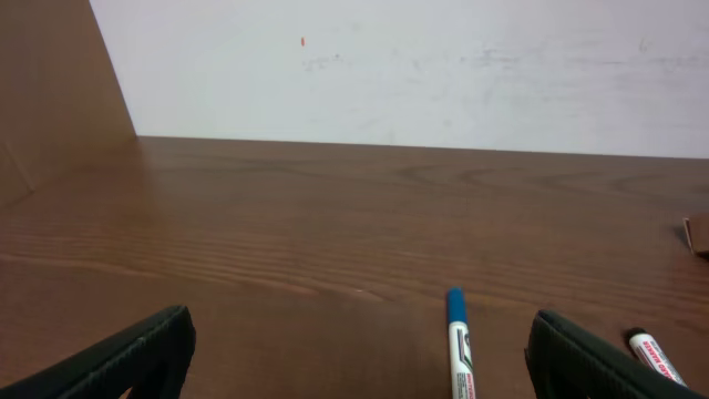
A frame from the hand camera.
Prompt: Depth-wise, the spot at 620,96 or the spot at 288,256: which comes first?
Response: spot at 288,256

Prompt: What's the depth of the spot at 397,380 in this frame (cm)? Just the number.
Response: 25.5

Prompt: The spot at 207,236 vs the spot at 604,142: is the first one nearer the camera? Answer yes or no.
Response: Yes

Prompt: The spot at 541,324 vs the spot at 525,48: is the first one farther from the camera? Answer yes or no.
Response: No

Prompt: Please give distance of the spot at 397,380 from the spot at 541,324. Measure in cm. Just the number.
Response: 19.2

